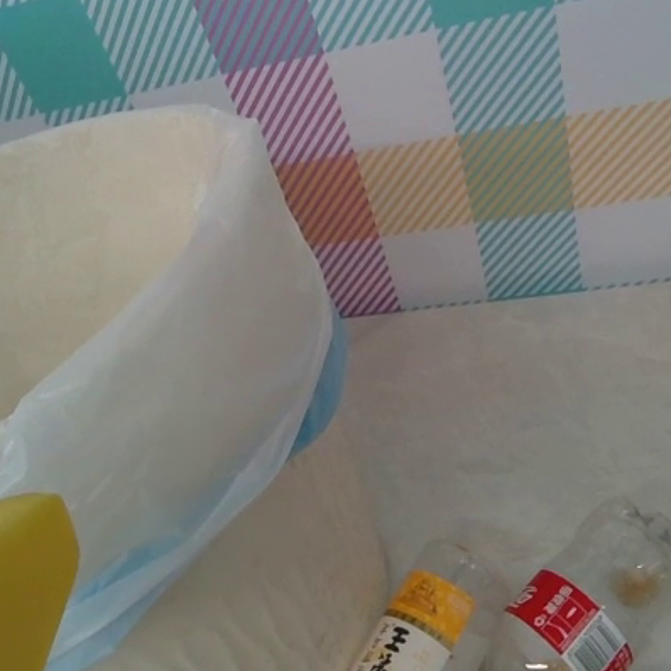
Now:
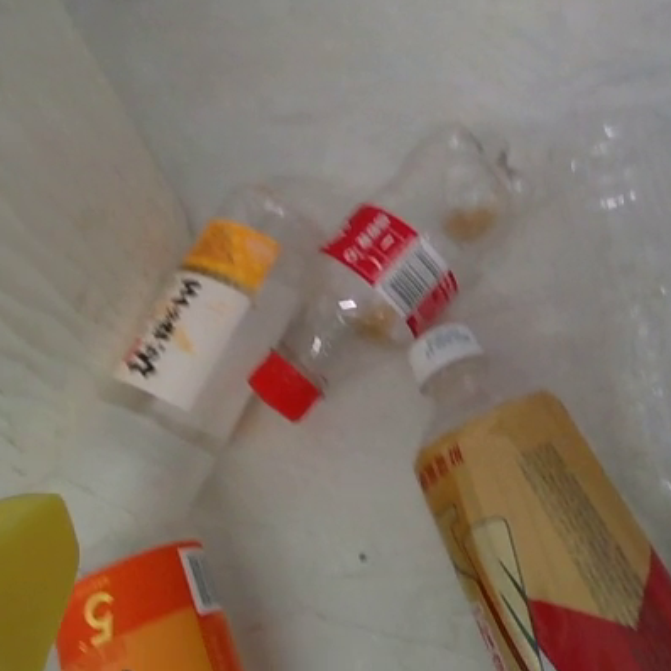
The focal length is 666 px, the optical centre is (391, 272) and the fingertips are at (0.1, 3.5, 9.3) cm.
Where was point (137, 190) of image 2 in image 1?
[362, 540]
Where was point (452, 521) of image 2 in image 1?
out of view
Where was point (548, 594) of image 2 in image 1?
out of view
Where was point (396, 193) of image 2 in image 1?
[574, 561]
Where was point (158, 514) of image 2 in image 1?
out of view
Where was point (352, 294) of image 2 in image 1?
[539, 658]
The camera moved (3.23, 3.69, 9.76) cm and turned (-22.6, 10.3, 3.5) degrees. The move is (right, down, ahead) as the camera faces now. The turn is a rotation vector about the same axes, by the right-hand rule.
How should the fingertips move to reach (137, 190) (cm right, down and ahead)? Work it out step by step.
In image 1: (362, 540)
Lens distortion: small
Corrected for the turn = (362, 540) rotated by (22.6, -10.3, -3.5) degrees = (253, 271)
Disparity in x = 253 - 137 = 116 px
Pixels from centre = 253 - 391 = -138 px
Depth = (focal length * move right - pixels from centre * move ahead) / disparity = (666 * 3.23 - (-138) * 9.76) / 116 = (2151.18 - (-1346.88)) / 116 = 3498.06 / 116 = 30.2 cm
Right of the camera = (x - centre x) * depth / focal length = (137 - 391) * 30.2 / 666 = -11.5 cm
Down from the camera = (y - centre y) * depth / focal length = (190 - 272) * 30.2 / 666 = -3.7 cm
From the fingertips = (right, down, depth) - fingertips = (-11.5, -3.7, 30.2) - (0.1, 3.5, 9.3) = (-11.6, -7.2, 20.9) cm
Would closing now pinch that exact spot? no
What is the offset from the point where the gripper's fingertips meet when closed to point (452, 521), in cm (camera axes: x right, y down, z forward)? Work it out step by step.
In image 1: out of view, so can't triangulate
Depth by eye ~ 23.3 cm
Right of the camera = (x - centre x) * depth / focal length = (452 - 391) * 23.3 / 666 = 2.1 cm
Down from the camera = (y - centre y) * depth / focal length = (521 - 272) * 23.3 / 666 = 8.7 cm
From the fingertips = (right, down, depth) - fingertips = (2.1, 8.7, 23.3) - (0.1, 3.5, 9.3) = (2.0, 5.2, 14.0) cm
Would closing now pinch that exact spot? no
